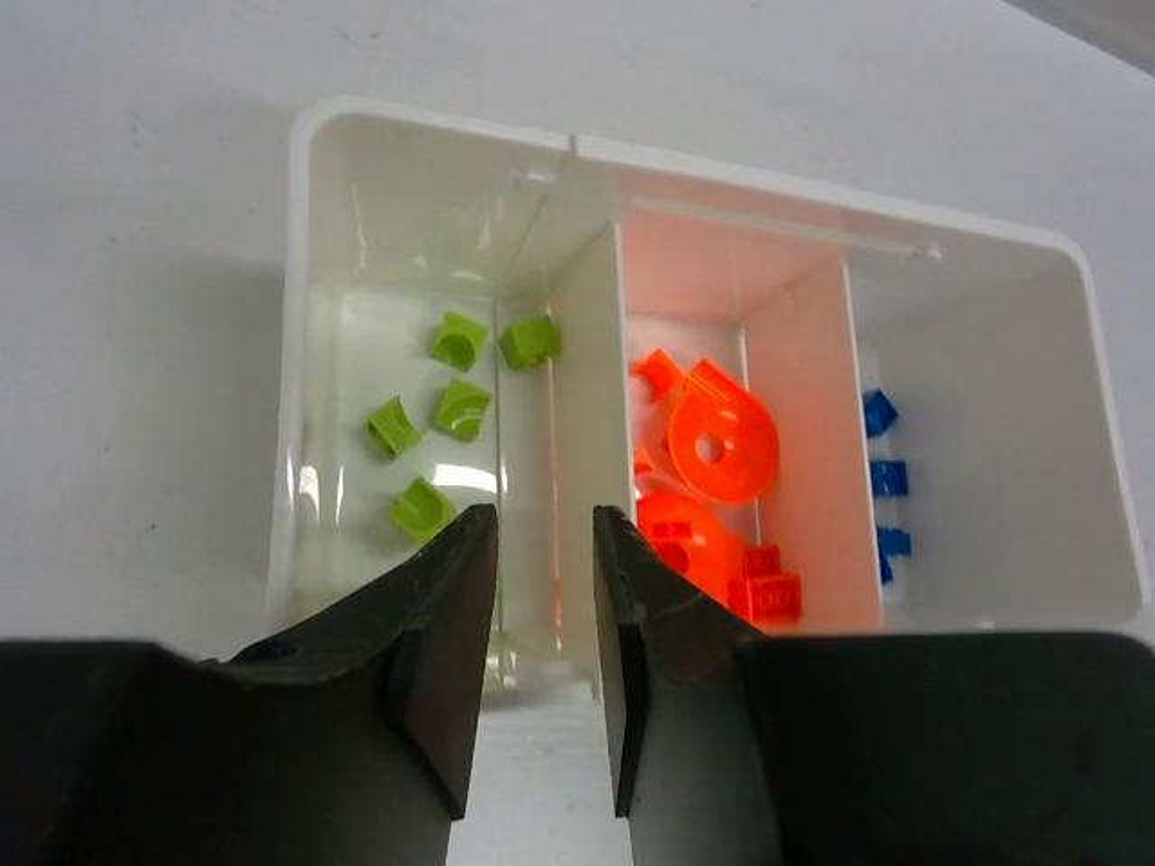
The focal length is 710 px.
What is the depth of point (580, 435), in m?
0.236
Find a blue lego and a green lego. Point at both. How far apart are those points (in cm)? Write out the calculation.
Blue lego: pixel (879, 414), depth: about 30.9 cm
Green lego: pixel (531, 341), depth: about 25.2 cm
Gap across the image: about 15.1 cm
Depth gap = 30.9 - 25.2 = 5.7 cm
Distance = sqrt(gap across the image^2 + depth gap^2) = sqrt(15.1^2 + 5.7^2) = 16.1 cm
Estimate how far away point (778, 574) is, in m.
0.266
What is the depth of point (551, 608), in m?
0.252
